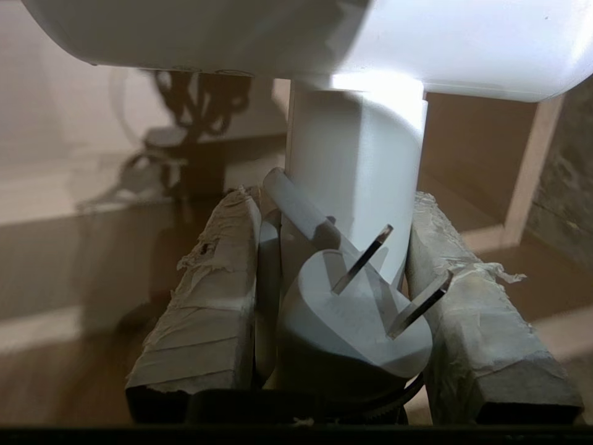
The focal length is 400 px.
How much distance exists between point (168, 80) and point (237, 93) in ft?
0.27

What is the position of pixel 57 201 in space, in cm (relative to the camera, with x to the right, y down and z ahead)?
(-29.4, -2.6, 48.5)

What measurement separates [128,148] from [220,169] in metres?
0.12

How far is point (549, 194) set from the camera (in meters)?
0.33

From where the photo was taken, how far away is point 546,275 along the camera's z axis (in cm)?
35.1

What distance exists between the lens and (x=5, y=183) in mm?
458

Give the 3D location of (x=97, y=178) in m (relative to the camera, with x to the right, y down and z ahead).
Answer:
(-0.246, -0.054, 0.490)

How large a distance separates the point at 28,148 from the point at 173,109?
6.65 inches

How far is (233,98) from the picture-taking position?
0.50 m

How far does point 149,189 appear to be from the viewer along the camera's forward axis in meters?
0.52

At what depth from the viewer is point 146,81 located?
45.8 centimetres

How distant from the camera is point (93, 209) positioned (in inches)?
19.83

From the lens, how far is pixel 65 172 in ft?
1.56

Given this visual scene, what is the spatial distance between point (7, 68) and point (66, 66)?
0.06 meters

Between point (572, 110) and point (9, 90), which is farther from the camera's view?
point (9, 90)

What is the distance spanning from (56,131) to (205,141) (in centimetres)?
16.9

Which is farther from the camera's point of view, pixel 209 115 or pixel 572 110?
pixel 209 115

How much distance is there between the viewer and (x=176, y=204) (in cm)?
53.0

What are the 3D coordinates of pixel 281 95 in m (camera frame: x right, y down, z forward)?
(-0.020, -0.165, 0.518)

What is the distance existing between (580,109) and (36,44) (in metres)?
0.50
